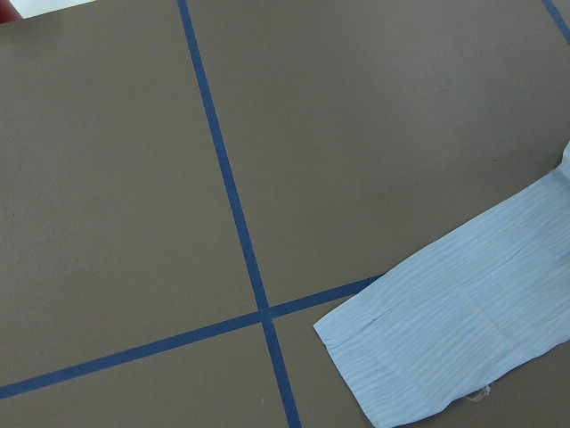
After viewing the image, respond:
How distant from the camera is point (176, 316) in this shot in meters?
0.366

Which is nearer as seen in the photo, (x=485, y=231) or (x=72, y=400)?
(x=72, y=400)

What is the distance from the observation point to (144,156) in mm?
416

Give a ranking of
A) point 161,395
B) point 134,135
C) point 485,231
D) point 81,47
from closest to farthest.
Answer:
point 161,395 → point 485,231 → point 134,135 → point 81,47

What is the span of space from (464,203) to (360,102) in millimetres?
146

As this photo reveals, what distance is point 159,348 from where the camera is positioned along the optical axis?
0.358 meters

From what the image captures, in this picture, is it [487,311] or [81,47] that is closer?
[487,311]

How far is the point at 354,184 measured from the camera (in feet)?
1.320

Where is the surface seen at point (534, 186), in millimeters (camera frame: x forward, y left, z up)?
(397, -240, 29)

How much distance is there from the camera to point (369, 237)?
38.5 centimetres

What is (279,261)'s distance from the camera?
38.0cm

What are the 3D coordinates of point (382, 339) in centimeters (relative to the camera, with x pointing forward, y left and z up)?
(35.5, -8.3, -10.5)

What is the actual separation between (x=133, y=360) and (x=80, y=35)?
359mm

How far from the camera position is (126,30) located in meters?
0.465

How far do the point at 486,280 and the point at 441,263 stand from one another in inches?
1.63

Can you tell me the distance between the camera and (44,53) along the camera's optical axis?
1.499 feet

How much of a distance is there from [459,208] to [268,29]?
11.02 inches

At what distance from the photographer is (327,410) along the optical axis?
0.341m

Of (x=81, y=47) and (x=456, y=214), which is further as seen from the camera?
(x=81, y=47)

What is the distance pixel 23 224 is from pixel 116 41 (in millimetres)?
221

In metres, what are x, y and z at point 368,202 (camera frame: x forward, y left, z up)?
(0.396, -0.079, 0.013)

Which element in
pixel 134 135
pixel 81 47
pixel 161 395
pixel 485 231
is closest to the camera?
pixel 161 395

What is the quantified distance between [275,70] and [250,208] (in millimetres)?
157
